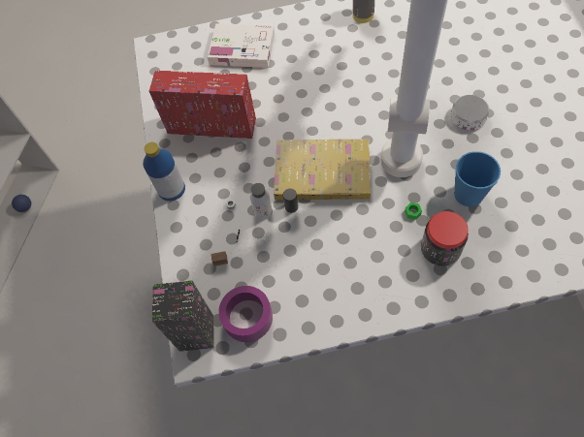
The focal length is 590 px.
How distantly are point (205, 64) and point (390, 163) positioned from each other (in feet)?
1.903

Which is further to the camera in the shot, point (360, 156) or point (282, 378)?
point (282, 378)

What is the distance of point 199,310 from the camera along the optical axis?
1097mm

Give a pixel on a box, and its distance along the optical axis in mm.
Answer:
(204, 104), 1343 mm

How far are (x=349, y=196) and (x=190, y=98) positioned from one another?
0.420 metres

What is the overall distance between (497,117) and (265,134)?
558mm

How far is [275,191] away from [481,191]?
0.446 meters

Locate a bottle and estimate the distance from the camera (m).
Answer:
[163, 172], 1.275 m

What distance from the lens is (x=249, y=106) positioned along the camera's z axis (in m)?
1.384

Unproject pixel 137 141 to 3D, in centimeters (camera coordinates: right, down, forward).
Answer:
(-66.6, -33.0, 254.4)

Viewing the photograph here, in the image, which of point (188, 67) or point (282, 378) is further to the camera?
point (282, 378)

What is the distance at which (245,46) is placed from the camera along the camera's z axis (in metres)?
1.544

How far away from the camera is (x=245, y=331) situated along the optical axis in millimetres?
1168

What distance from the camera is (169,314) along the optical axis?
103.6cm

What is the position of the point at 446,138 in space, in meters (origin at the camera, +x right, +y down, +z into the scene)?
(0.366, -0.191, 1.402)

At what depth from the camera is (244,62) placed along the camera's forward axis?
153.7 centimetres

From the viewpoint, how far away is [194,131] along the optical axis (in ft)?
4.738

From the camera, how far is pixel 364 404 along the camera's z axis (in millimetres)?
1969

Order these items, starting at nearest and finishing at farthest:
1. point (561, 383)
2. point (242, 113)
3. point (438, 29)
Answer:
1. point (438, 29)
2. point (242, 113)
3. point (561, 383)
